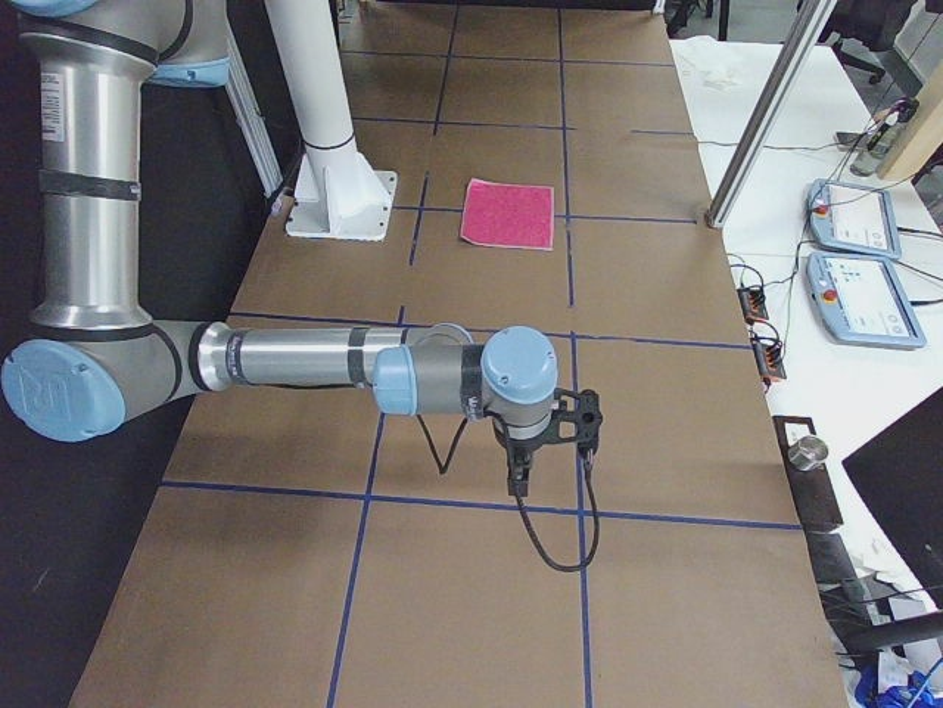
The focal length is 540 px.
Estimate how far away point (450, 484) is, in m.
1.034
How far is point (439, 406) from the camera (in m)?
0.575
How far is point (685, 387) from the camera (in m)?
1.160
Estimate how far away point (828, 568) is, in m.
1.018
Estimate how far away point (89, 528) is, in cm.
99.0
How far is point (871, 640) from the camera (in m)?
0.941
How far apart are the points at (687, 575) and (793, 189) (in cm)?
131.6
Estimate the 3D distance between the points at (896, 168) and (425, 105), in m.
1.493
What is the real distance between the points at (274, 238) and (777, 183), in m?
1.515
